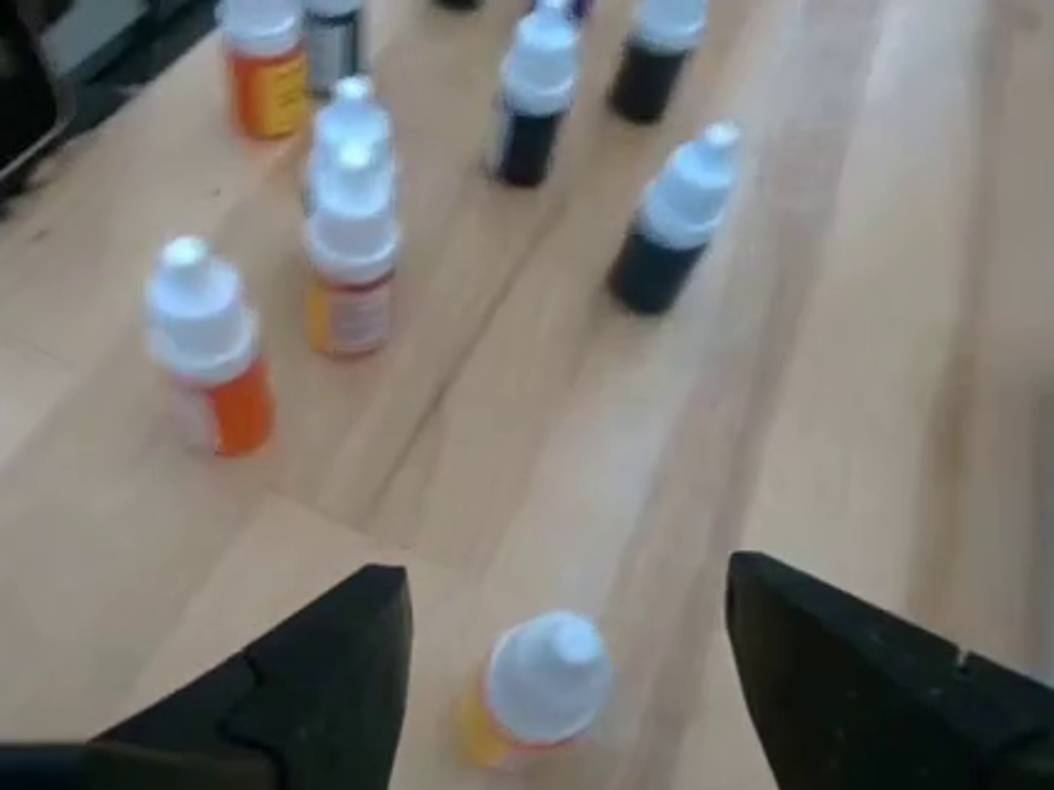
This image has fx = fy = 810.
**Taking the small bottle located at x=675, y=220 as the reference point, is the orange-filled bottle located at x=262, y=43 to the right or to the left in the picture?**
Left.

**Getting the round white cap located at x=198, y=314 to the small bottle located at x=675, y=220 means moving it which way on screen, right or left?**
Right.

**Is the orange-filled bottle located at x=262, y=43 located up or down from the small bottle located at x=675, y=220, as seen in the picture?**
Up.

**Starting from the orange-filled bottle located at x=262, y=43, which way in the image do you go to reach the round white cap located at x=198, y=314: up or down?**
Down.

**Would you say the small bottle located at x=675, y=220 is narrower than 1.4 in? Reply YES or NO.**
YES.

